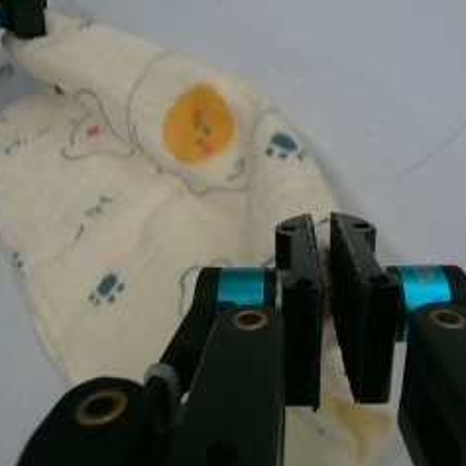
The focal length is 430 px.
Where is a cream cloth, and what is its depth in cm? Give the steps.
Pixel: (136, 174)
Opposite edges: (13, 260), (227, 75)
Apparent size = sqrt((227 - 13)^2 + (260 - 75)^2) = 283 px
Physical size: about 13.8 cm
Distance from the camera = focal length * physical size / apparent size = 430 * 13.8 / 283 = 21.0 cm
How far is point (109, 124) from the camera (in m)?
0.22
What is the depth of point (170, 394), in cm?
6.4
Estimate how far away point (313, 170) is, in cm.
16.0
